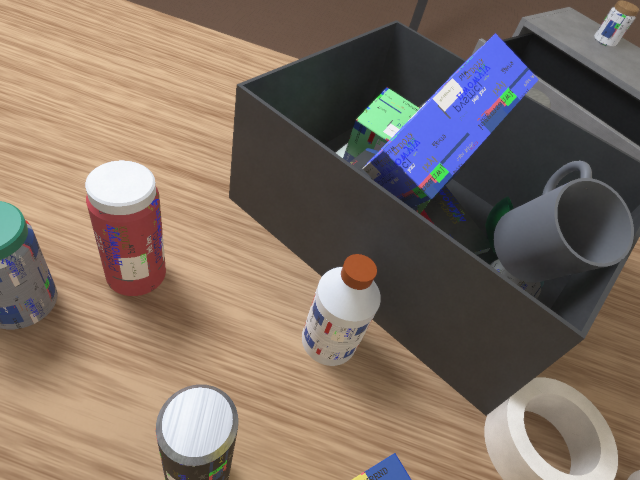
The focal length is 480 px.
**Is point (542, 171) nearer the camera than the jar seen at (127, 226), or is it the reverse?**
The jar seen at (127, 226).

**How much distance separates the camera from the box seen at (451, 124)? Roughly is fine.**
474 mm.

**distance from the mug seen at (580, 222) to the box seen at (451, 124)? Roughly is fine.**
180 mm.

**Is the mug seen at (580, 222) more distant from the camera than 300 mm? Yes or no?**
Yes.

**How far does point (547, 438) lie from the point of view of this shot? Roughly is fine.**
497 mm.

